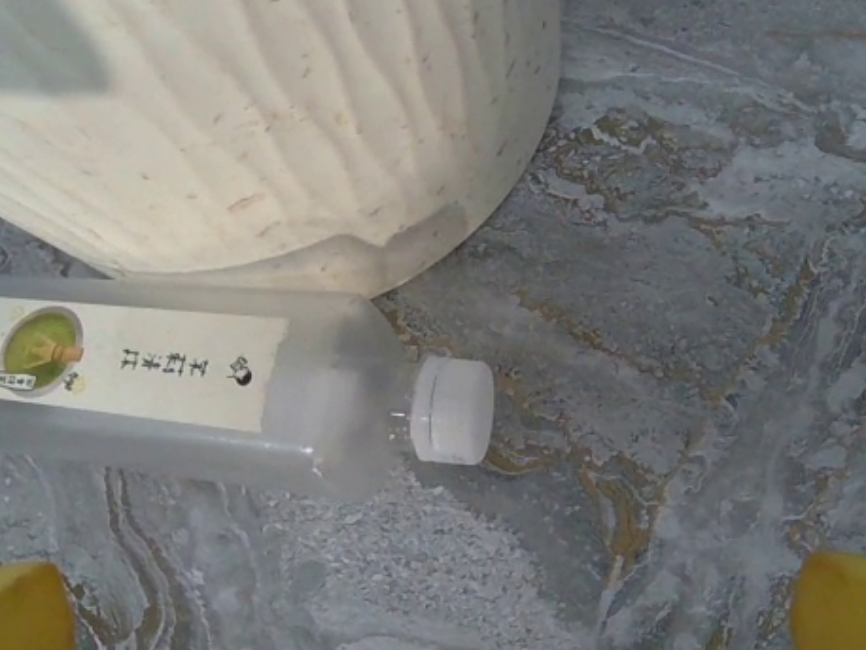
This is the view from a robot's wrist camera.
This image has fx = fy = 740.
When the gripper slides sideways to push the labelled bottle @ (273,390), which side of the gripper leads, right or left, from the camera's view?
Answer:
Left
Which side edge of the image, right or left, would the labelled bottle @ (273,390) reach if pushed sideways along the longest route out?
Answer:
Right
